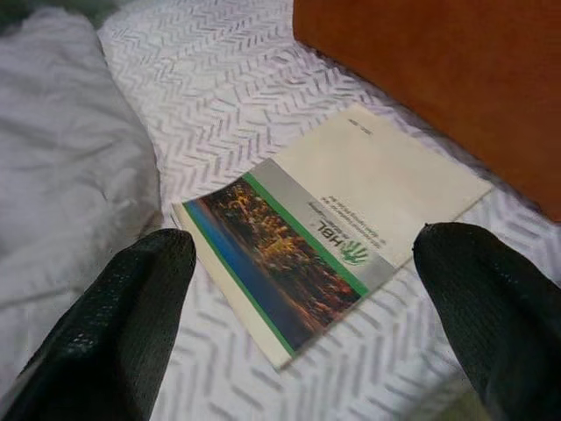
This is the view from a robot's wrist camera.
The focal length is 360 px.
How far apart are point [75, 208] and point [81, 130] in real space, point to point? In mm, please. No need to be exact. 141 millimetres
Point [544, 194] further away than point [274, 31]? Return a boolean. False
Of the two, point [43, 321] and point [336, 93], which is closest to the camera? Point [43, 321]
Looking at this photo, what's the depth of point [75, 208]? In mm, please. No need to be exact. 344 millimetres
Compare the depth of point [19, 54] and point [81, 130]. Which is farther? Point [19, 54]
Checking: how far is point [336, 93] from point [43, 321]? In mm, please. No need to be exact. 381 millimetres
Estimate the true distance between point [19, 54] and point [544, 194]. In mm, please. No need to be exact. 753 millimetres
